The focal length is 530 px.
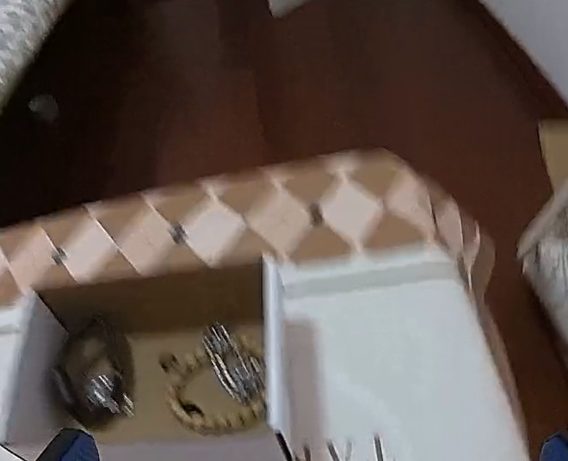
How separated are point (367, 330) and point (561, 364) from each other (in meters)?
0.58

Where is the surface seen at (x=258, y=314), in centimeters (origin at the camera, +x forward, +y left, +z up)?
(38.5, 1.9, -6.1)

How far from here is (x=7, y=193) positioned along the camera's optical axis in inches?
50.87

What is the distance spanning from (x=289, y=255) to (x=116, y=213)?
182mm

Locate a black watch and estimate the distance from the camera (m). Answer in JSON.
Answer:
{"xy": [95, 373], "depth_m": 0.381}

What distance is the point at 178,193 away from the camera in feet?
1.65

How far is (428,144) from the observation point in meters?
1.20

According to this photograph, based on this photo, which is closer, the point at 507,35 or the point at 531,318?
the point at 531,318

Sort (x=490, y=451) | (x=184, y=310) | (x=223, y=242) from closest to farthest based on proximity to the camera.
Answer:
(x=490, y=451)
(x=184, y=310)
(x=223, y=242)

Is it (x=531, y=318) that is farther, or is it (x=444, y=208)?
(x=531, y=318)

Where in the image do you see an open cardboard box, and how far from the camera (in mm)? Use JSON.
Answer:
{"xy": [275, 360], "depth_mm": 292}

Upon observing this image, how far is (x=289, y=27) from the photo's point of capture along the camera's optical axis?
1.67 meters

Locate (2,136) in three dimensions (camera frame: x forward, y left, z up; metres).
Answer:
(1.481, 0.881, 0.310)

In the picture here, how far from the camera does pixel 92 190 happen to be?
4.066ft

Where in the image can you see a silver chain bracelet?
(232, 365)

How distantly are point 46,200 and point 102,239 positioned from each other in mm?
881

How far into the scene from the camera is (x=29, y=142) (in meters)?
1.43

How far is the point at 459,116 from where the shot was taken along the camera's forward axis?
1.26 metres

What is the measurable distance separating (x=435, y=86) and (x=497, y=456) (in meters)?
1.22

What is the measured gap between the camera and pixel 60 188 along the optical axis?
1265 mm

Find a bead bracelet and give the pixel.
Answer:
(206, 408)
